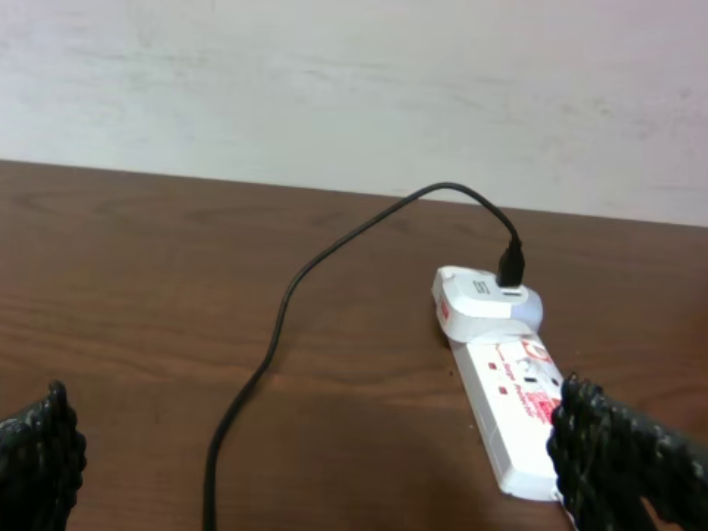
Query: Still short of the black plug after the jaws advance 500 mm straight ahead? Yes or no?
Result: No.
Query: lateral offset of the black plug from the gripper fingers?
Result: Right by 142 mm.
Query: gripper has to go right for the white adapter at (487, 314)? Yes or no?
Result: Yes.
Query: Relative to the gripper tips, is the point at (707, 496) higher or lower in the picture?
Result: Lower.
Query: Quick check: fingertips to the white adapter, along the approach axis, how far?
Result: Around 216 mm.
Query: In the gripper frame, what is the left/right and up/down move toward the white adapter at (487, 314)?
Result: Right by 123 mm, down by 99 mm.
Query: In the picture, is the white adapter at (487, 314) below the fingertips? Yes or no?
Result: No.
